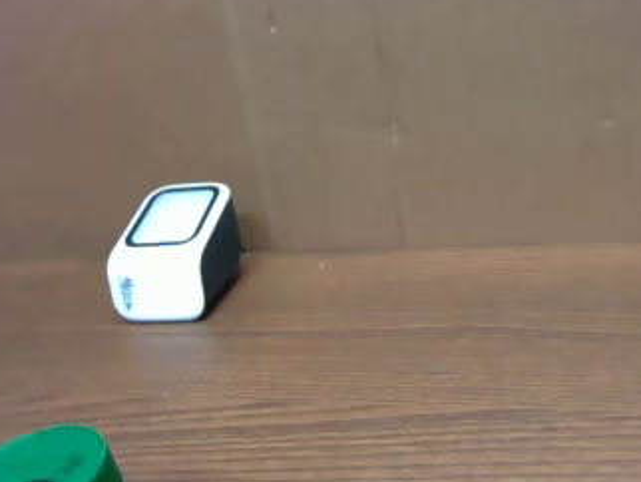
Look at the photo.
Considering only the image's vertical axis, the way the scanner lies from the jar is up.
Pushing the jar to the scanner moves it, in depth from the camera, farther
